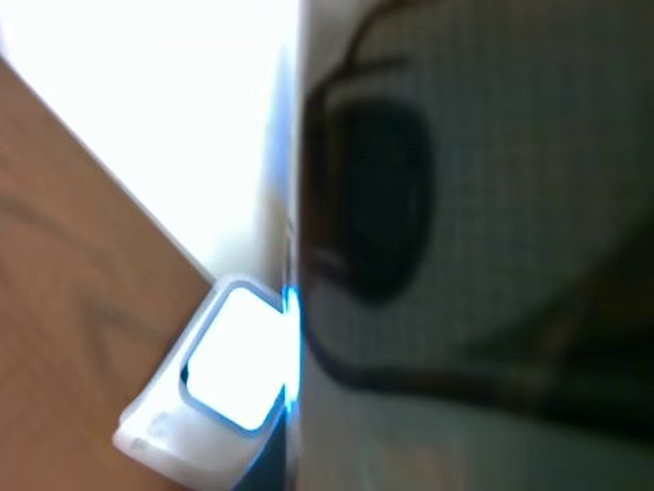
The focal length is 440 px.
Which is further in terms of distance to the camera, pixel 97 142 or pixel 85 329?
pixel 97 142

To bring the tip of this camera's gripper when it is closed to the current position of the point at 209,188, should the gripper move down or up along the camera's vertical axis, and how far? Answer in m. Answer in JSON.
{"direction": "up", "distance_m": 0.084}

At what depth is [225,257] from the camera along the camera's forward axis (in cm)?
42.3

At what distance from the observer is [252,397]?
1.051ft

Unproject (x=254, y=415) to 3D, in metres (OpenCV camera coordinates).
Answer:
(-0.052, 0.122, 0.318)

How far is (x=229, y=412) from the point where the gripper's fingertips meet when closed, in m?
0.241

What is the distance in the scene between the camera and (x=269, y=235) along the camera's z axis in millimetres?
391

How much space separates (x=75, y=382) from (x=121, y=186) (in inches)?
7.39

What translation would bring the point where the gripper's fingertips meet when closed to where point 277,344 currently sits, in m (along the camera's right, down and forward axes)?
(-0.040, 0.042, 0.247)

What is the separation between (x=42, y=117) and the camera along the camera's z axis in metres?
0.405

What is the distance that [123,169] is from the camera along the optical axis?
1.389ft

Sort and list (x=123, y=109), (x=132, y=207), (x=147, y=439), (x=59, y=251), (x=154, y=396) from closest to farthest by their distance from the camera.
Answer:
(x=154, y=396) < (x=147, y=439) < (x=59, y=251) < (x=123, y=109) < (x=132, y=207)

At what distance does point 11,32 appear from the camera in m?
0.399

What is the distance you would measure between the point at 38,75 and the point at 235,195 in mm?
221

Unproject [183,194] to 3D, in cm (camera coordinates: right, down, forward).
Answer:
(-13.2, -4.7, 40.7)

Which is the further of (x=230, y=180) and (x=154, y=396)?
(x=230, y=180)

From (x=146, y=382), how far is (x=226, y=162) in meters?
0.188

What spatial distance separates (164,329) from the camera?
38.0 cm

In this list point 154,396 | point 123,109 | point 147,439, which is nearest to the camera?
point 154,396

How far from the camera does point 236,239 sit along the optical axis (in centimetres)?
40.7

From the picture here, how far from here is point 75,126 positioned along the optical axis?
0.420m

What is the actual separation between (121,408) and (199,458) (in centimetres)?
6.9

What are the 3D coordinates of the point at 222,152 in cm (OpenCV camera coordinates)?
(-8.7, -7.8, 37.0)

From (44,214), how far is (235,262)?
161mm

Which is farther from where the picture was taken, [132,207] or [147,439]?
[132,207]
